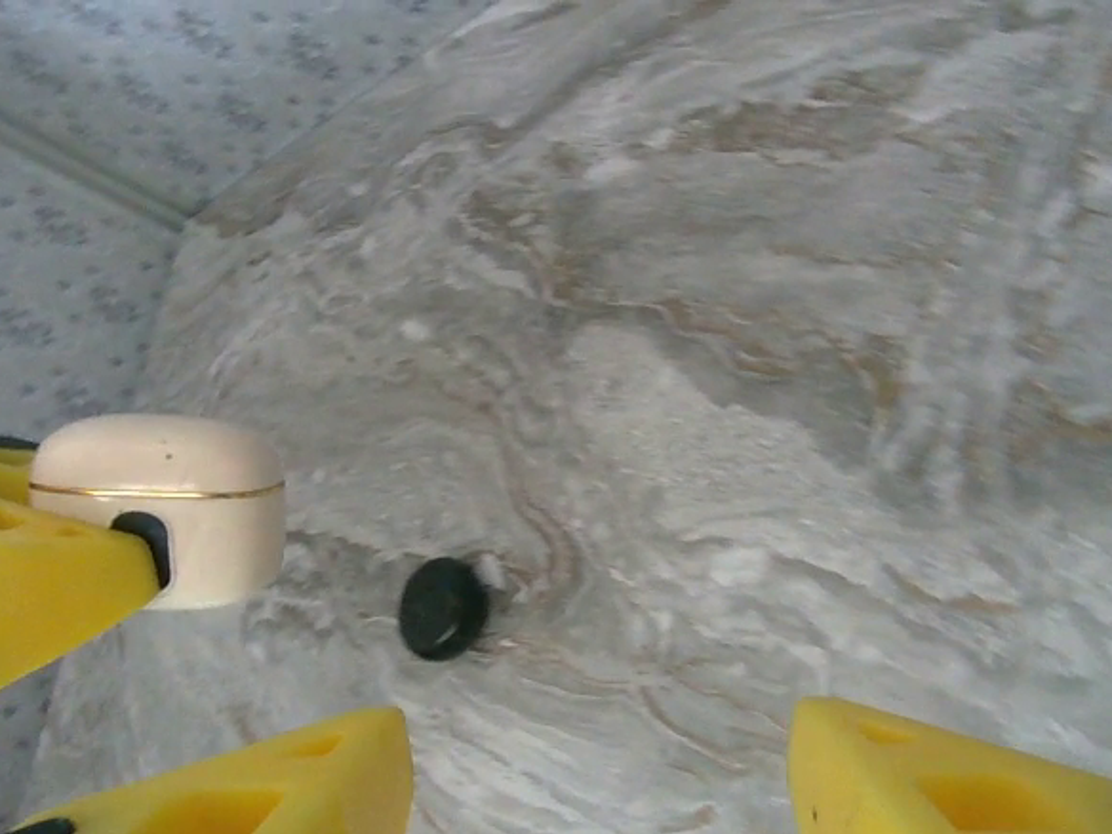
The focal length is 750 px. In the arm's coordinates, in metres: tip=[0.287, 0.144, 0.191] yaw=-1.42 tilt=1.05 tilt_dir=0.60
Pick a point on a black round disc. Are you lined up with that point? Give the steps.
Black round disc: at (446, 600)
Where the gripper would land if it went straight down: (956, 773)
Gap right in the image ≈ -0.201 m
Gap up in the image ≈ 0.079 m
Image right, in the arm's axes = (cos(yaw), sin(yaw)) = (cos(-1.42), sin(-1.42)) = (0.150, -0.989)
Image up, in the arm's axes = (-sin(yaw), cos(yaw)) = (0.989, 0.150)
Move = gap right · image right + gap up · image up = -0.201 · (0.150, -0.989) + 0.079 · (0.989, 0.150) = (0.048, 0.211) m
Target = tip + move = (0.287, 0.144) + (0.048, 0.211) = (0.335, 0.355) m
Distance to move = √(0.048² + 0.211²) = 0.216 m
Lined up (within 0.02 m)? 0.216 ≥ 0.02, so no
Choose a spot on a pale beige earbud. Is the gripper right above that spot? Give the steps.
Pale beige earbud: at (189, 484)
Where the gripper would land if it went straight down: (956, 773)
Gap right in the image ≈ -0.095 m
Gap up in the image ≈ 0.054 m
Image right, in the arm's axes = (cos(yaw), sin(yaw)) = (cos(-1.42), sin(-1.42)) = (0.150, -0.989)
Image up, in the arm's axes = (-sin(yaw), cos(yaw)) = (0.989, 0.150)
Move = gap right · image right + gap up · image up = -0.095 · (0.150, -0.989) + 0.054 · (0.989, 0.150) = (0.039, 0.102) m
Target = tip + move = (0.287, 0.144) + (0.039, 0.102) = (0.326, 0.246) m
Distance to move = √(0.039² + 0.102²) = 0.109 m
Lined up (within 0.02 m)? 0.109 ≥ 0.02, so no
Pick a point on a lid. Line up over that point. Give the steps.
Lid: at (134, 452)
Where the gripper would land if it went straight down: (956, 773)
Gap right in the image ≈ -0.101 m
Gap up in the image ≈ 0.060 m
Image right, in the arm's axes = (cos(yaw), sin(yaw)) = (cos(-1.42), sin(-1.42)) = (0.150, -0.989)
Image up, in the arm's axes = (-sin(yaw), cos(yaw)) = (0.989, 0.150)
Move = gap right · image right + gap up · image up = -0.101 · (0.150, -0.989) + 0.060 · (0.989, 0.150) = (0.044, 0.109) m
Target = tip + move = (0.287, 0.144) + (0.044, 0.109) = (0.331, 0.253) m
Distance to move = √(0.044² + 0.109²) = 0.118 m
Already lined up (within 0.02 m)? 0.118 ≥ 0.02, so no
